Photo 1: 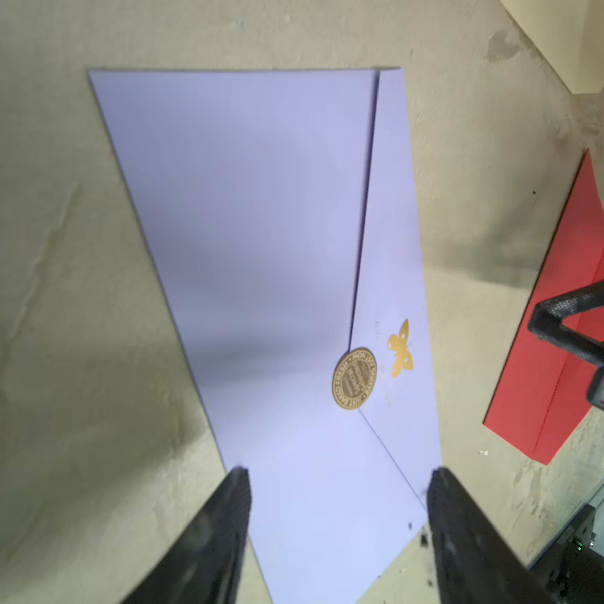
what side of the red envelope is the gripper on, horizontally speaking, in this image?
left

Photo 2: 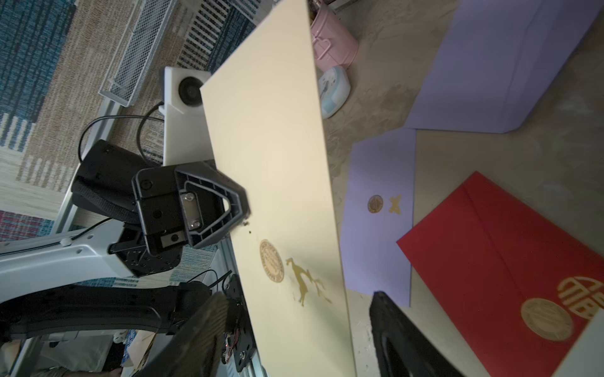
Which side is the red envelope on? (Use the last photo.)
right

